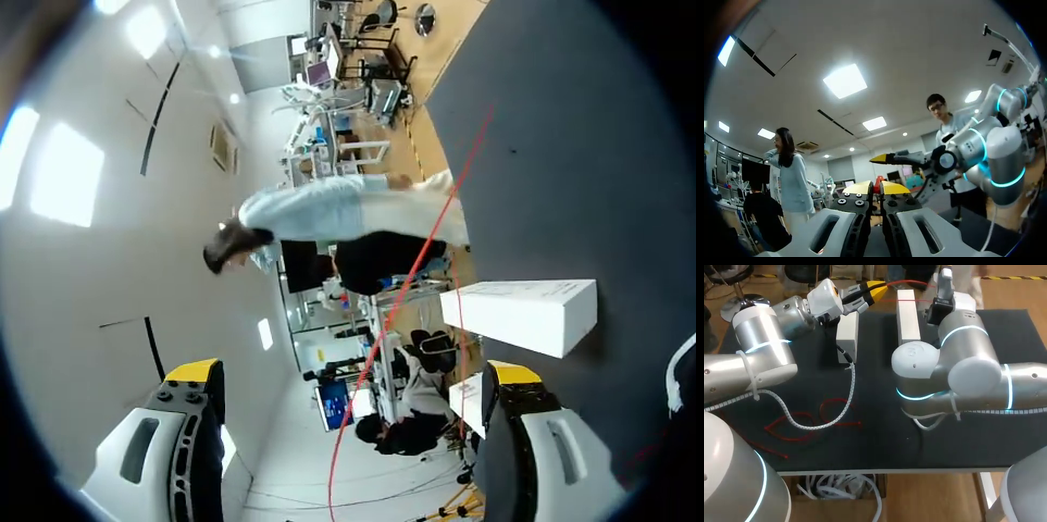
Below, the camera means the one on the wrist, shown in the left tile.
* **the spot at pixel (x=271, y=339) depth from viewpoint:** 4.71 m
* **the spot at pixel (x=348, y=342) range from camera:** 5.75 m
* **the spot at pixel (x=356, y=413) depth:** 2.25 m
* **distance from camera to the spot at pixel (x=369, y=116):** 3.27 m
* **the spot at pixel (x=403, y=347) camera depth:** 3.40 m
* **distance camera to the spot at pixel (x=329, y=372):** 3.11 m
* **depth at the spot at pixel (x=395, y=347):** 3.73 m
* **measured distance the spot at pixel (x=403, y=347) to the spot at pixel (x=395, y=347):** 0.35 m
